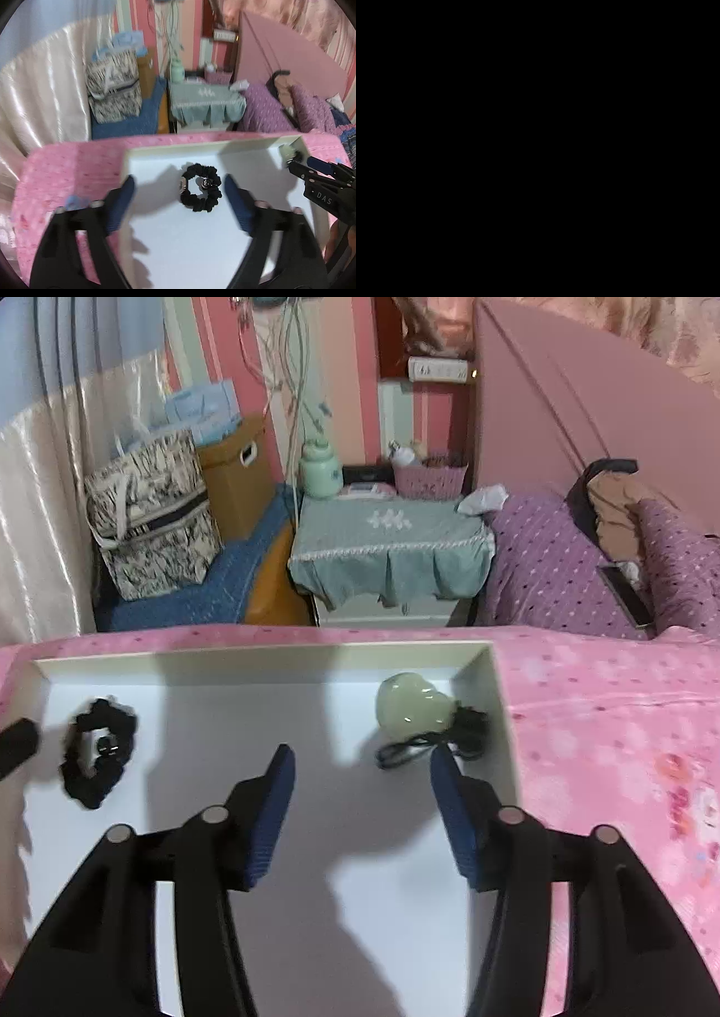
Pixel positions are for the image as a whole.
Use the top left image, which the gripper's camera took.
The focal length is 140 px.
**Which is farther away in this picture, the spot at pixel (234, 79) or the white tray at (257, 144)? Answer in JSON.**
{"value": "spot at pixel (234, 79)"}

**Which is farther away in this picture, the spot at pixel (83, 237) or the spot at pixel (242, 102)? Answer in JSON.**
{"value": "spot at pixel (242, 102)"}

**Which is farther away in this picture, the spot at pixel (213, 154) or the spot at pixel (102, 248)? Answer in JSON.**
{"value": "spot at pixel (213, 154)"}

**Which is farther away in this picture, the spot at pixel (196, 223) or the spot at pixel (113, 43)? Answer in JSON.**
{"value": "spot at pixel (113, 43)"}

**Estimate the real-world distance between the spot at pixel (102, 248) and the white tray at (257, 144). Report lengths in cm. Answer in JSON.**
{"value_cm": 24}

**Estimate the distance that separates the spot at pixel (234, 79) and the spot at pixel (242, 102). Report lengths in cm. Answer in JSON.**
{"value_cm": 20}

